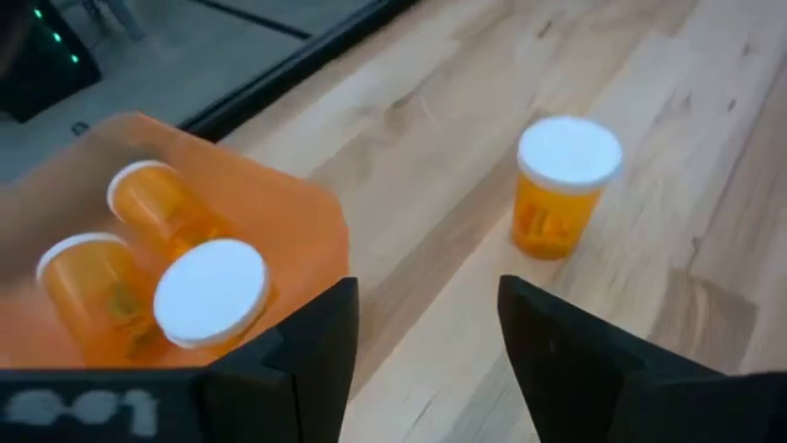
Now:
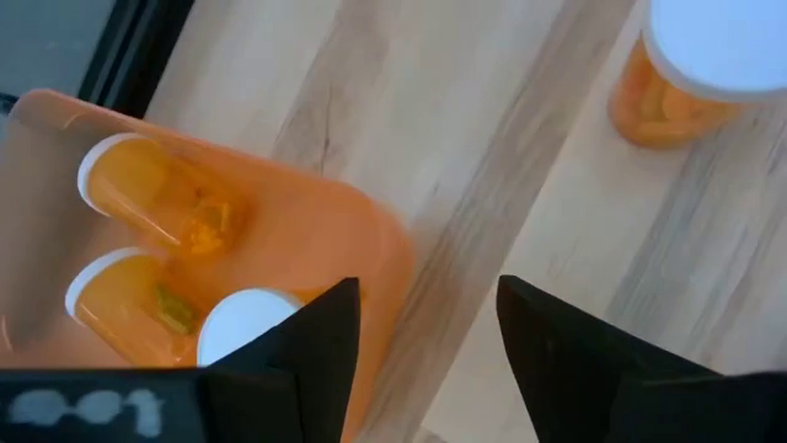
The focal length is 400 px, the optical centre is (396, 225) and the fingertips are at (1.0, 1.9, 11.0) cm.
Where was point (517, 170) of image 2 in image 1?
[442, 255]
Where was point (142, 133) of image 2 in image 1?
[181, 164]
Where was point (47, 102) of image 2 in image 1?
[134, 123]
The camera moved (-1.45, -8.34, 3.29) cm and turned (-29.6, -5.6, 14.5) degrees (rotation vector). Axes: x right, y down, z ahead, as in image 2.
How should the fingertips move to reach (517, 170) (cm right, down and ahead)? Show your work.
Same point in image 1: (442, 255)
Lens distortion: small
Without the rotation = (442, 255) rotated by (29.6, 5.6, -14.5) degrees = (468, 16)
Shift in y = 16 - 170 = -154 px
Pixels from centre = 16 - 225 = -209 px
Depth = (focal length · move down - pixels from centre · move ahead) / shift = (400 · (-8.34) - (-209) · 3.29) / (-154) = (-3336 - (-687.61)) / (-154) = -2648.39 / (-154) = 17.2 cm
Right of the camera = (x - centre x) · depth / focal length = (517 - 396) · 17.2 / 400 = 5.2 cm
Down from the camera = (y - centre y) · depth / focal length = (170 - 225) · 17.2 / 400 = -2.4 cm
From the fingertips = (right, down, depth) - fingertips = (5.2, -2.4, 17.2) - (1.0, 1.9, 11.0) = (4.2, -4.3, 6.2) cm
Would the fingertips close on that exact spot? no
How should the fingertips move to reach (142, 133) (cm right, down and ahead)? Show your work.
Same point in image 1: (181, 164)
Lens distortion: small
Without the rotation = (181, 164) rotated by (29.6, 5.6, -14.5) degrees = (154, -9)
Shift in y = -9 - 133 = -142 px
Pixels from centre = -9 - 225 = -234 px
Depth = (focal length · move down - pixels from centre · move ahead) / shift = (400 · (-8.34) - (-234) · 3.29) / (-142) = (-3336 - (-769.86)) / (-142) = -2566.14 / (-142) = 18.1 cm
Right of the camera = (x - centre x) · depth / focal length = (142 - 396) · 18.1 / 400 = -11.5 cm
Down from the camera = (y - centre y) · depth / focal length = (133 - 225) · 18.1 / 400 = -4.2 cm
From the fingertips = (right, down, depth) - fingertips = (-11.5, -4.2, 18.1) - (1.0, 1.9, 11.0) = (-12.5, -6.1, 7.1) cm
Would the fingertips close on that exact spot? no
